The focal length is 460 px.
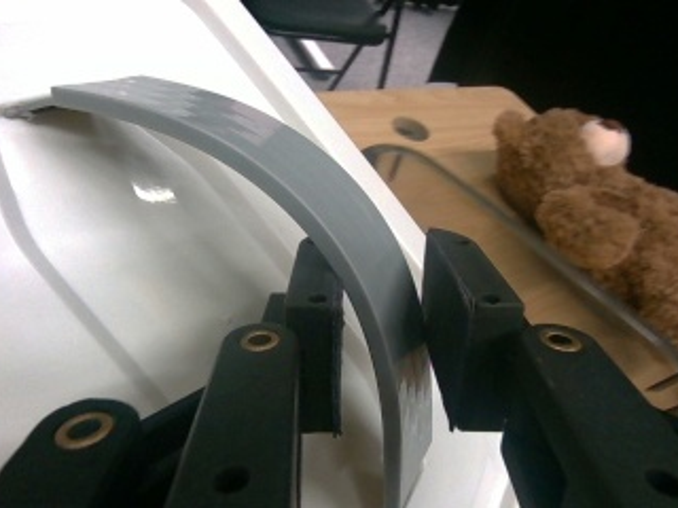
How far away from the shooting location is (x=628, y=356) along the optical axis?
0.419 metres

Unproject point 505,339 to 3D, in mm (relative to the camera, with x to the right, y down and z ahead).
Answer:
(28, 14, 77)

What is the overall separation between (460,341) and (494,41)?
1591 millimetres

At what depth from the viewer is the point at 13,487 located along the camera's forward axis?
0.049 meters

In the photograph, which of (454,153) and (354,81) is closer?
(454,153)

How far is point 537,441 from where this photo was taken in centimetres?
6.5

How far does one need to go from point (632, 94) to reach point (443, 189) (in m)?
0.871

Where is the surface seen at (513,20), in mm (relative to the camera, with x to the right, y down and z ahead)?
(523, -700, 1365)

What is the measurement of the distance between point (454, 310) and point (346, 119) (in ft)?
1.645

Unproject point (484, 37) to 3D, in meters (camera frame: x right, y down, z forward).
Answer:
(0.467, -0.699, 1.472)

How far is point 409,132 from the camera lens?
1.883ft

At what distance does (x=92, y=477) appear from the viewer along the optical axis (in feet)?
0.165

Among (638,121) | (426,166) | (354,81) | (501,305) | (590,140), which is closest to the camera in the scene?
(501,305)

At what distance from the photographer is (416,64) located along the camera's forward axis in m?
1.883

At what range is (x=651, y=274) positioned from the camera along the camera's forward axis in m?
0.383

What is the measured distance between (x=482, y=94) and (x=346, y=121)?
26.5 cm

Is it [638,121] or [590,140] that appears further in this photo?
[638,121]

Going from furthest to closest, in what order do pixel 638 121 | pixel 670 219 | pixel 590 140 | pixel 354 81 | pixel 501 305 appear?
pixel 354 81, pixel 638 121, pixel 590 140, pixel 670 219, pixel 501 305

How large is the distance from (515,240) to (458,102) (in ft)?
0.868

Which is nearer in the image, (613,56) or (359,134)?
(359,134)

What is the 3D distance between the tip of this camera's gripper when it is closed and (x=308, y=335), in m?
0.038

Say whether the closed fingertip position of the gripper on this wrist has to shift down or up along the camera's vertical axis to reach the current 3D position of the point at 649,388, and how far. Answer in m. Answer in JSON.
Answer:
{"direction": "down", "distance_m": 0.111}

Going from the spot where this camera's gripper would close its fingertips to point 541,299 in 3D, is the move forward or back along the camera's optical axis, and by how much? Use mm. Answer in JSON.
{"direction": "forward", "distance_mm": 328}

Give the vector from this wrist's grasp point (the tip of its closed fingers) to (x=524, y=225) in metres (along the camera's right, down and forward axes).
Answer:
(0.196, -0.039, 0.396)

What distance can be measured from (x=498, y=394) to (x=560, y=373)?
0.018 meters

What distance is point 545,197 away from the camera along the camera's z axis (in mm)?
448

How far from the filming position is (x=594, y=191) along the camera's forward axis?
43.7 centimetres
